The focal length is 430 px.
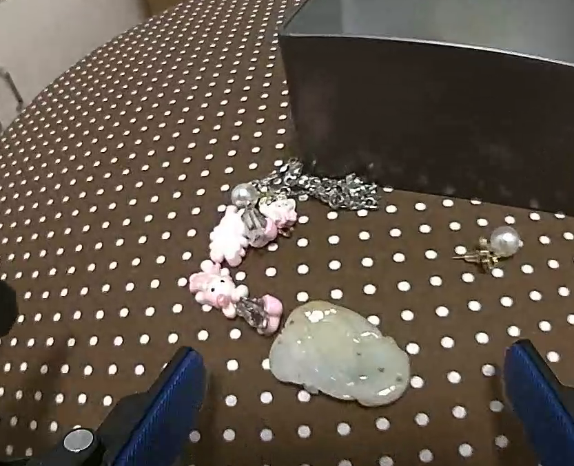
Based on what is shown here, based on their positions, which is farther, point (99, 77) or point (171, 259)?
point (99, 77)

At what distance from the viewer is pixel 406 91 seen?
136 mm

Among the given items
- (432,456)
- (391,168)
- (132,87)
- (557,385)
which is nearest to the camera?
(557,385)

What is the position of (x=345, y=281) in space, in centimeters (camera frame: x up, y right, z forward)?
(-1.8, 2.1, 15.1)

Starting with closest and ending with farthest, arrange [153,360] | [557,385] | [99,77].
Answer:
[557,385], [153,360], [99,77]

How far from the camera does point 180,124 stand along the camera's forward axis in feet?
0.765

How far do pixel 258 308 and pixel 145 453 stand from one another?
0.074 meters

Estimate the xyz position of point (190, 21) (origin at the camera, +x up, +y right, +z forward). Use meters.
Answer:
(0.187, -0.091, 0.342)

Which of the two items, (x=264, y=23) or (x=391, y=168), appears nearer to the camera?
(x=391, y=168)

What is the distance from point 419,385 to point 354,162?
3.63 inches

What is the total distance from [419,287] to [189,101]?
0.178 meters

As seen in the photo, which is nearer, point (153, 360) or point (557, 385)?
point (557, 385)

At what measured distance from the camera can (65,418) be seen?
0.134 meters

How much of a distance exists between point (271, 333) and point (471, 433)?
0.240ft

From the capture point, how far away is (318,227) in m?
0.169

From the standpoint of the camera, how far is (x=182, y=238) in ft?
0.586

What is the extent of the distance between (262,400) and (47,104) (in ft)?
0.966

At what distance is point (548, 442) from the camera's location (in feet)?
0.239

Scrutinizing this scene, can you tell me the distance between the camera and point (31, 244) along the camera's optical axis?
0.642 ft

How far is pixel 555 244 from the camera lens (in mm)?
143

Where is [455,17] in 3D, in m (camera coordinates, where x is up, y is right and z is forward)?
(0.114, 0.084, 0.190)

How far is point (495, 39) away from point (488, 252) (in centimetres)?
12.7

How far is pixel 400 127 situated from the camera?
150mm
